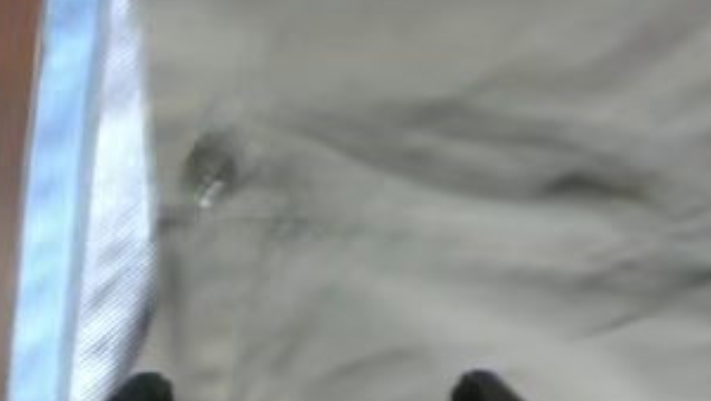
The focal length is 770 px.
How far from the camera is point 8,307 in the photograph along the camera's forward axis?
0.751 feet

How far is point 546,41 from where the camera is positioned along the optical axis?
23.4 cm

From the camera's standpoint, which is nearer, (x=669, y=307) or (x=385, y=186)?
(x=385, y=186)

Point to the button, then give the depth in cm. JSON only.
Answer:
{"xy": [212, 169], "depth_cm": 22.8}

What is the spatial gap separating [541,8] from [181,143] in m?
0.115

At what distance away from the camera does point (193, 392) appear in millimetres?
246

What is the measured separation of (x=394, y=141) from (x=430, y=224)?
1.15 inches

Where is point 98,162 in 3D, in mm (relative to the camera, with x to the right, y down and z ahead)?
(-76, -11, 222)

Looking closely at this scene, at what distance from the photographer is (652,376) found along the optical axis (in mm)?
271

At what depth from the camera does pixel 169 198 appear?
22.8 cm

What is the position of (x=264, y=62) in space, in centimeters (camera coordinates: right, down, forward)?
(-2.7, -4.0, 22.2)

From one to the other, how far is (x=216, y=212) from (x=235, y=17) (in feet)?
0.191

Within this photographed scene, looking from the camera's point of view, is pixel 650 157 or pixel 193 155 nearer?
pixel 193 155

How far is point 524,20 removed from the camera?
0.759ft

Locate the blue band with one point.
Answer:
[60,186]

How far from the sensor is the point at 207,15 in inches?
8.50

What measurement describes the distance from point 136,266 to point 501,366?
122 mm

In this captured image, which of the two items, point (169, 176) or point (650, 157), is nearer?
point (169, 176)

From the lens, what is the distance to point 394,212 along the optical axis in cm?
24.1
